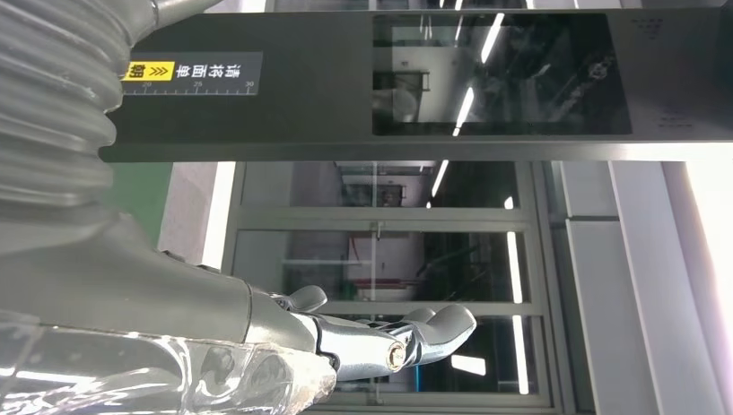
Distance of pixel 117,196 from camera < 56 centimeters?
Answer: No.
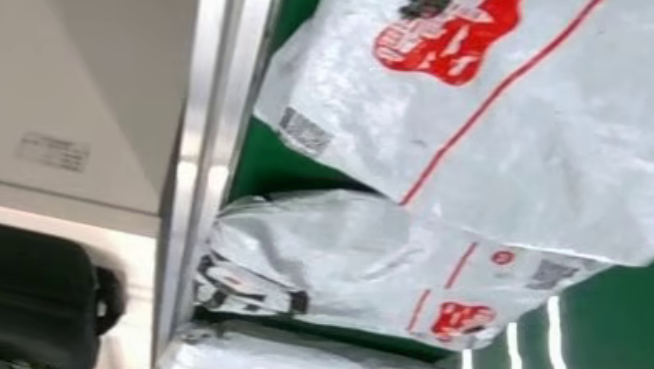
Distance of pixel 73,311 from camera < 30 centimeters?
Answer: No.
